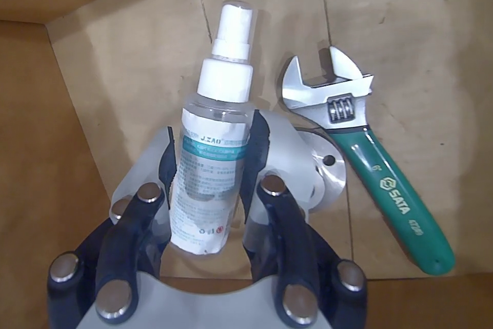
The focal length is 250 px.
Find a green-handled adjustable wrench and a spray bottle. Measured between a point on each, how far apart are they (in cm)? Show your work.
Green-handled adjustable wrench: at (336, 107), depth ≈ 12.1 cm
Spray bottle: at (218, 116), depth ≈ 10.9 cm
Offset in the image plane ≈ 6.0 cm
Depth offset = 12.1 - 10.9 = 1.2 cm
Distance = √(offset in the image plane² + depth offset²) = √(6.0² + 1.2²) = 6.1 cm
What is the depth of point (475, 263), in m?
0.131
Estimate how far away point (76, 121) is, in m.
0.179
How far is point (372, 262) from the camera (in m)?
0.150
